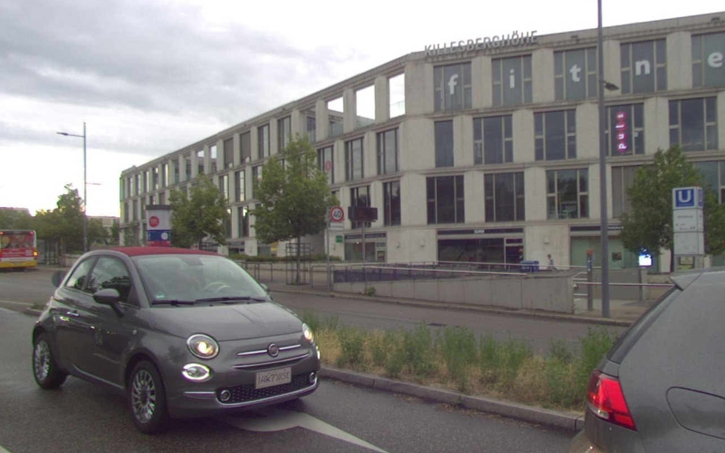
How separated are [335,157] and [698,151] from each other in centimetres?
2720

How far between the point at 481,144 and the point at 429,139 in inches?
148

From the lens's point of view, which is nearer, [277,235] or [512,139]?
[277,235]

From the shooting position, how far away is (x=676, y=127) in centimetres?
3492

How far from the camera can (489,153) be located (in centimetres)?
4701

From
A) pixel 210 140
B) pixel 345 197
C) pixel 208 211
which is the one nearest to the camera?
pixel 208 211

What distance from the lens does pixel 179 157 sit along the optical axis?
76.8m

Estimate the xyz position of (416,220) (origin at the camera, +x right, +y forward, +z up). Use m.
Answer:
(3.99, 40.33, 0.39)

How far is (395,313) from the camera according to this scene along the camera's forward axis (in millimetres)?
15958

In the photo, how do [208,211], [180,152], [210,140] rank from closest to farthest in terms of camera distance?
[208,211] < [210,140] < [180,152]

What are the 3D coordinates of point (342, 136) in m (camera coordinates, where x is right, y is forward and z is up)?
(-1.61, 47.48, 7.40)

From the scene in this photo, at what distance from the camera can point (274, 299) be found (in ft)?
18.7

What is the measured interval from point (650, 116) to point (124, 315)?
3743cm

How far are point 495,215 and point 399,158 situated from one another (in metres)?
8.25

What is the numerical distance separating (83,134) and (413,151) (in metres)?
23.5

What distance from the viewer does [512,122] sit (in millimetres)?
38360

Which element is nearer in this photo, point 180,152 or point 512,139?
point 512,139

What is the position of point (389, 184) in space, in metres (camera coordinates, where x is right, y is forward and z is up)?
(2.14, 42.86, 3.12)

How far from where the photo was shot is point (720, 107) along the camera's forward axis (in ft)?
111

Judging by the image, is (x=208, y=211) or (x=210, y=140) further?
(x=210, y=140)

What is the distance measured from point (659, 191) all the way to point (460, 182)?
1659 cm

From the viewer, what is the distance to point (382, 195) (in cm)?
4330

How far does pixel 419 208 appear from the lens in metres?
40.3
